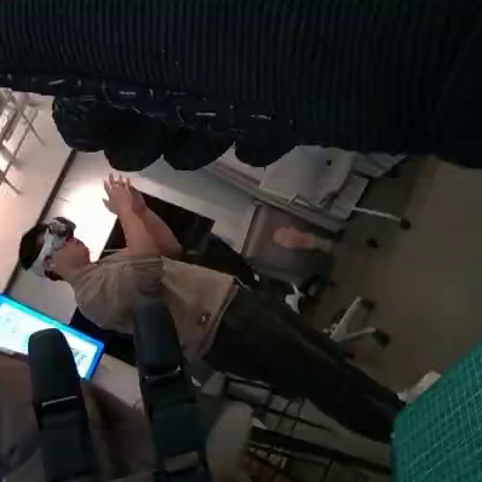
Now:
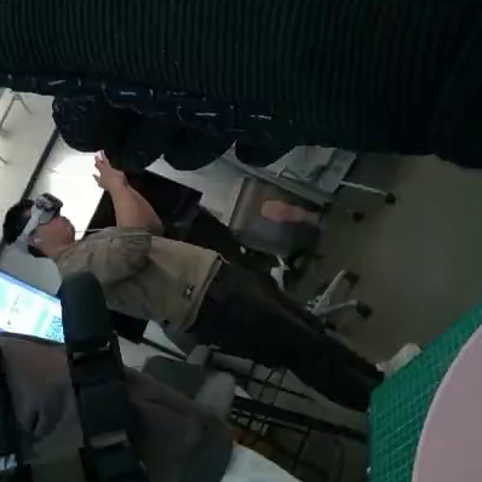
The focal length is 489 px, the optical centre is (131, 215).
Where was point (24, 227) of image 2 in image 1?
[39, 252]
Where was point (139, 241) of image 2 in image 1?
[151, 268]
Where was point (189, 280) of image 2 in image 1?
[205, 306]
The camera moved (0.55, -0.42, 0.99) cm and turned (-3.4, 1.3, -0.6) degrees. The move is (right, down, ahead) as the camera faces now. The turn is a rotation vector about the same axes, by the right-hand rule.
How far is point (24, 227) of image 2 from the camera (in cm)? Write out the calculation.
Match in image 1: (39, 252)
Lens distortion: small
With the camera's turn undone = (39, 252) rotated by (3.4, -1.3, 0.6) degrees = (27, 222)
Disparity in y = 222 - 227 = -5 px, too small to triangulate
Depth by eye ~ 143.7 cm
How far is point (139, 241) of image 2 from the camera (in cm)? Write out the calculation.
Match in image 1: (151, 268)
Lens distortion: small
With the camera's turn undone = (151, 268) rotated by (3.4, -1.3, 0.6) degrees = (139, 239)
Disparity in y = 239 - 241 = -2 px, too small to triangulate
Depth by eye ~ 124.7 cm
